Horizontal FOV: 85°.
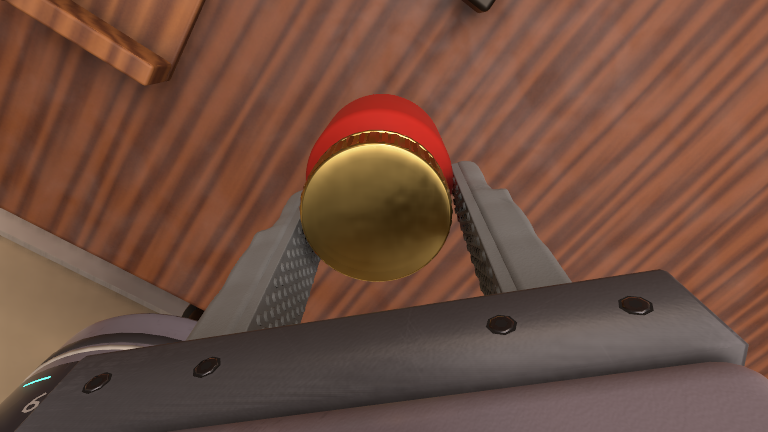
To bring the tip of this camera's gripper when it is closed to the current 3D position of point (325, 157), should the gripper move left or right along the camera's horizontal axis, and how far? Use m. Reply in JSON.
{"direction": "left", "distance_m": 0.019}

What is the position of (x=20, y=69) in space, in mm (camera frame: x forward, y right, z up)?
(389, -339, 137)

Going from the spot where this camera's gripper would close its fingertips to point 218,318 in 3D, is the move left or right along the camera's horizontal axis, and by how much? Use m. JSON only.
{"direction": "left", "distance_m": 0.042}

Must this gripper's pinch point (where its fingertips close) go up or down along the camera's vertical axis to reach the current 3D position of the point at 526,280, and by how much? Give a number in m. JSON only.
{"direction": "down", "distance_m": 0.021}

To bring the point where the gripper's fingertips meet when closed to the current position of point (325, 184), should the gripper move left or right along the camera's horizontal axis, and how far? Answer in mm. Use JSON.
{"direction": "left", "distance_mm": 20}

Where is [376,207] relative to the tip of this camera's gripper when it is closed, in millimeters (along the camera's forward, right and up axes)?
(-49, -3, -4)

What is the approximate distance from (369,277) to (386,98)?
3.19 inches

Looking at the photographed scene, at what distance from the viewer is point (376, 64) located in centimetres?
38.3

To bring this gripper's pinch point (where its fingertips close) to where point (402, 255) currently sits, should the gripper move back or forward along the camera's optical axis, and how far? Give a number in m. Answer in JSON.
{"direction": "back", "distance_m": 0.042}

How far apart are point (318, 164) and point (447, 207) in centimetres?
4.4

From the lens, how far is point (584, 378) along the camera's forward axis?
56mm

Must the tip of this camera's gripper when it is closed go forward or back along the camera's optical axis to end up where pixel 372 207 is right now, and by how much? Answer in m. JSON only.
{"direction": "back", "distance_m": 0.049}

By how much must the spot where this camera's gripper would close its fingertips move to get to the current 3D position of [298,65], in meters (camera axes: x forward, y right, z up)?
(0.199, -0.080, 0.132)

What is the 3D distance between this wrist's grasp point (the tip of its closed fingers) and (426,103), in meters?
0.24

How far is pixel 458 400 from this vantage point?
55 mm

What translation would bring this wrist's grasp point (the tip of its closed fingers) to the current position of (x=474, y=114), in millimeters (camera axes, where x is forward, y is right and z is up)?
(215, 86, 91)

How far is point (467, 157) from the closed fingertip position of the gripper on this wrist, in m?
0.25

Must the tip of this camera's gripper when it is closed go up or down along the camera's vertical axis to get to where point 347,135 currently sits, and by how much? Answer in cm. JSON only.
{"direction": "up", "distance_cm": 2.3}

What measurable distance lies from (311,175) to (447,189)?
4.4 centimetres

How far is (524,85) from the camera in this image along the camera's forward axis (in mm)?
389
